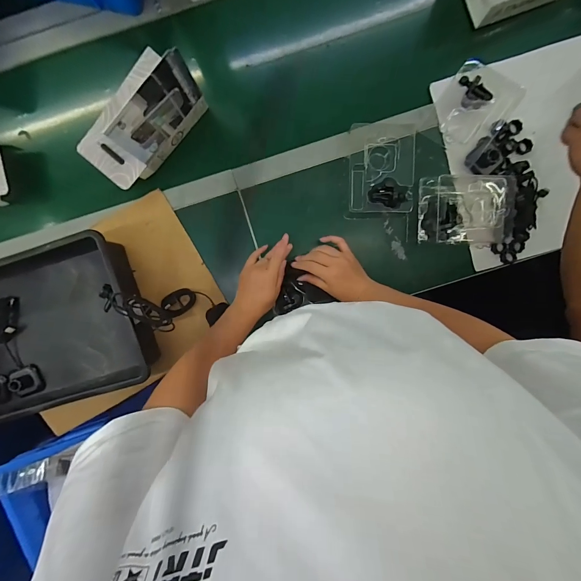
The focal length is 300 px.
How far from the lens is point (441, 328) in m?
0.295

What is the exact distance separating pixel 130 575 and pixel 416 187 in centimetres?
60.2

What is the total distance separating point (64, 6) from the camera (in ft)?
1.781

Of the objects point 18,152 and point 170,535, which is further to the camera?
point 18,152

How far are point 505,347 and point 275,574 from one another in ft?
0.926

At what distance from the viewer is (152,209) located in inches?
23.12

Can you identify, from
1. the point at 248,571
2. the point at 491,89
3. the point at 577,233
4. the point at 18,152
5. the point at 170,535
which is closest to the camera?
the point at 248,571

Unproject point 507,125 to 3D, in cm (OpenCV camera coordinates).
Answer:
(41.1, -31.1, 56.7)

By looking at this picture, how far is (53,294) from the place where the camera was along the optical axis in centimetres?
61.9

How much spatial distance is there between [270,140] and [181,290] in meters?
0.351

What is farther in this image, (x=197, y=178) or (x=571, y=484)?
(x=197, y=178)

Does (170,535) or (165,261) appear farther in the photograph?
(165,261)

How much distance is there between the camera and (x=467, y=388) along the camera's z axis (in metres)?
0.215

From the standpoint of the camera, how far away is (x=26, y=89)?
2.086 ft

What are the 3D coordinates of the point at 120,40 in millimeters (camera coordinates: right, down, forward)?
(-344, -506, 606)

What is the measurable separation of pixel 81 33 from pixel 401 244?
0.740 m

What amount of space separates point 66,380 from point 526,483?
2.548 feet

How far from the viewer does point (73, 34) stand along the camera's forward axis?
22.60 inches

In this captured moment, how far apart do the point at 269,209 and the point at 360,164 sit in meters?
0.186

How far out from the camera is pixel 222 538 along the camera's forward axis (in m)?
0.167

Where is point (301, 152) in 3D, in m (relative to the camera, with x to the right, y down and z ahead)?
(0.022, -0.264, 0.576)

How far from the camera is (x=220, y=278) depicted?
59.9 centimetres

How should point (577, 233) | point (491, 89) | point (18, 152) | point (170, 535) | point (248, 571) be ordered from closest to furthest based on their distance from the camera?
point (248, 571) → point (170, 535) → point (577, 233) → point (491, 89) → point (18, 152)
